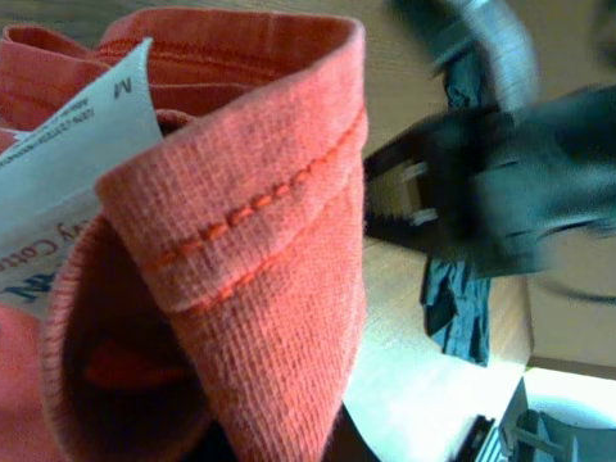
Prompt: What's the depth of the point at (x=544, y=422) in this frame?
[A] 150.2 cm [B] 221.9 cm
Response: [B] 221.9 cm

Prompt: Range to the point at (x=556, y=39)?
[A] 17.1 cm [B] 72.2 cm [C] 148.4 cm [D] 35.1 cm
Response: [B] 72.2 cm

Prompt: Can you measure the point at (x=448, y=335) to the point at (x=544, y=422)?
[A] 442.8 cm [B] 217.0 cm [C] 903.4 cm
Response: [B] 217.0 cm

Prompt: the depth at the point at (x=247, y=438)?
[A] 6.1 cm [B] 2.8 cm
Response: [A] 6.1 cm

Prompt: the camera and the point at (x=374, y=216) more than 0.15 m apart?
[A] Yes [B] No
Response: [A] Yes

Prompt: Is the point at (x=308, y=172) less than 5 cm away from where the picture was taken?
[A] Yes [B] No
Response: [B] No

